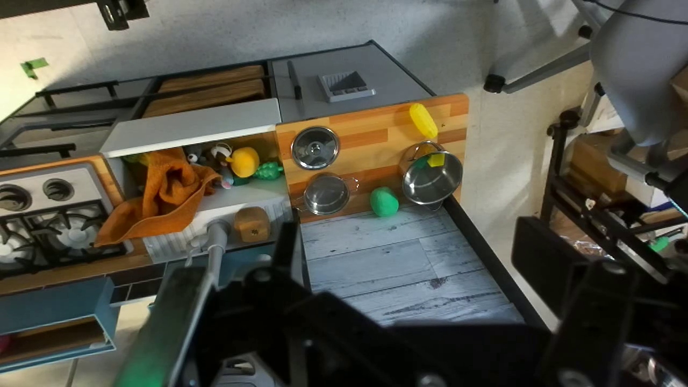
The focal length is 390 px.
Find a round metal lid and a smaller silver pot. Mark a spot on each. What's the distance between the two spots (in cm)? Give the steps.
Round metal lid: pixel (316, 141), depth ≈ 77.8 cm
Smaller silver pot: pixel (328, 191), depth ≈ 83.2 cm
Offset across the image ≈ 10.1 cm
Depth offset = 83.2 - 77.8 = 5.4 cm
Total distance = √(offset across the image² + depth offset²) = √(10.1² + 5.4²) = 11.5 cm
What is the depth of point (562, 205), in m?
1.55
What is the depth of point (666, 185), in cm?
97.9
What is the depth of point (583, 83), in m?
1.41
